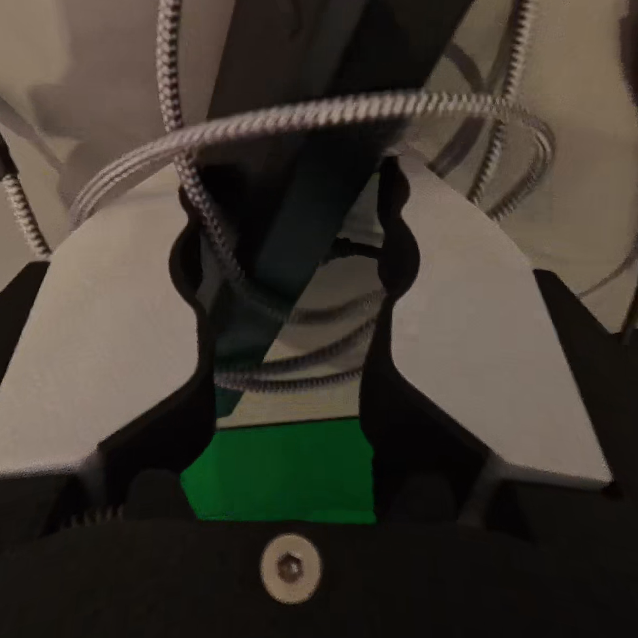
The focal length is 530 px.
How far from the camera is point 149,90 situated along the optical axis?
0.435 feet

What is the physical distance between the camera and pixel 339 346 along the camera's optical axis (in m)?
0.196

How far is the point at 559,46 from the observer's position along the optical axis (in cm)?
13.0

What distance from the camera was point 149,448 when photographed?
0.237ft

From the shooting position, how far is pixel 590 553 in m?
0.063

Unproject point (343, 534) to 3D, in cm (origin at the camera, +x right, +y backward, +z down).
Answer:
(0.2, -5.9, 2.0)

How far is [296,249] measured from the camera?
0.379 feet

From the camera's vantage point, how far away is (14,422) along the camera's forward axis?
0.226 ft

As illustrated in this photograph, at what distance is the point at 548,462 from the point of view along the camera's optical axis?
0.069m

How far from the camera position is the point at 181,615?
0.174 ft
